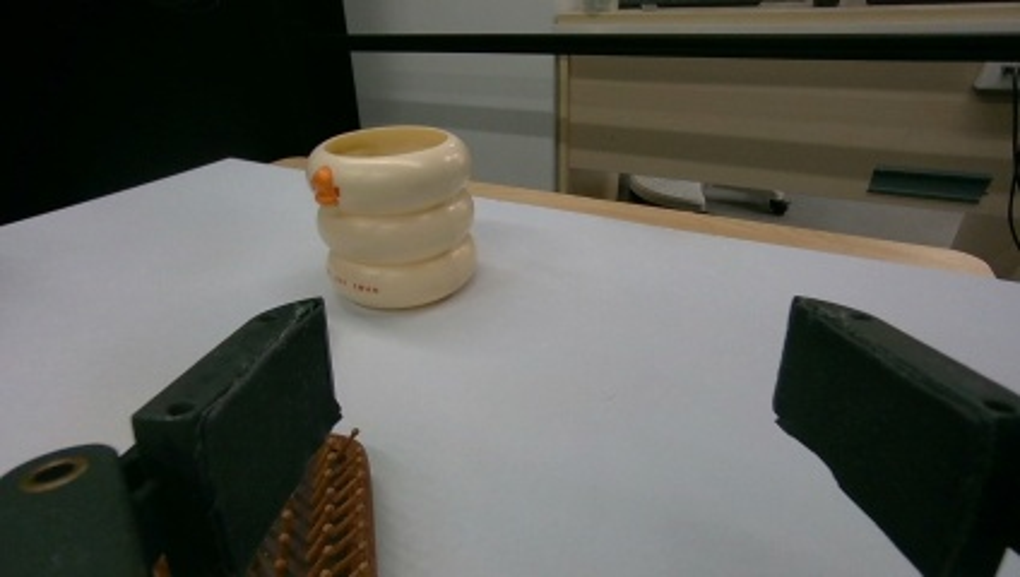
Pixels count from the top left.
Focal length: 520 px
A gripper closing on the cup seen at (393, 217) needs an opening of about 9.5 cm.
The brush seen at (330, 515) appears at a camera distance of 18.5 cm.
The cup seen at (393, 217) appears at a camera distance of 30.9 cm.
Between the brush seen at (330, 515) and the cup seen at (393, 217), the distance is 17.5 cm.
